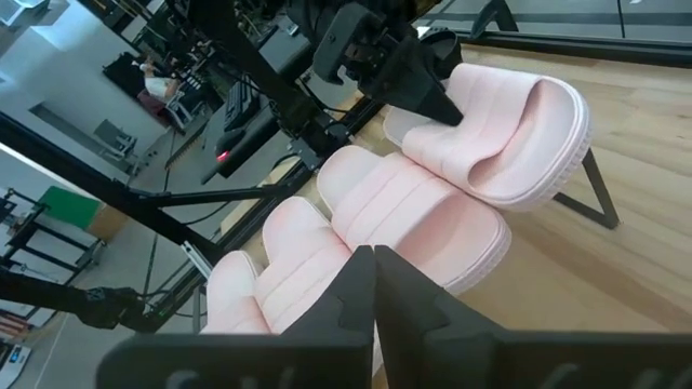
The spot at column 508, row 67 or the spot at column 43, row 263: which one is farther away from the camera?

The spot at column 43, row 263

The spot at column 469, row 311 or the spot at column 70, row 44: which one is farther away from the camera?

The spot at column 70, row 44

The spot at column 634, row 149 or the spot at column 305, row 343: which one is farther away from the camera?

The spot at column 634, row 149

